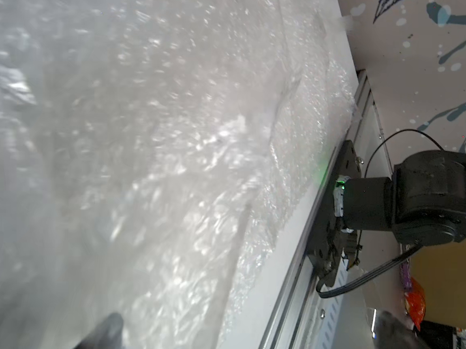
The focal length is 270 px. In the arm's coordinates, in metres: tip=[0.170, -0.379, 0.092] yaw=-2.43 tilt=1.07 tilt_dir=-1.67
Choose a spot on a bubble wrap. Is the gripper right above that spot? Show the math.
Bubble wrap: pixel (108, 90)
Spot straight below the gripper: (135, 292)
Gap right in the picture: about -0.024 m
Gap up in the picture: about 0.092 m
Picture right, in the arm's axes = (cos(yaw), sin(yaw)) = (cos(-2.43), sin(-2.43)) = (-0.757, -0.653)
Picture up, in the arm's axes = (-sin(yaw), cos(yaw)) = (0.653, -0.757)
Move = gap right * picture right + gap up * picture up = -0.024 * (-0.757, -0.653) + 0.092 * (0.653, -0.757) = (0.078, -0.054) m
Goal = tip + move = (0.170, -0.379) + (0.078, -0.054) = (0.248, -0.433) m
Length of the move = sqrt(0.078^2 + (-0.054)^2) = 0.095 m
Lined up (within 0.02 m)? 0.095 >= 0.02, so no
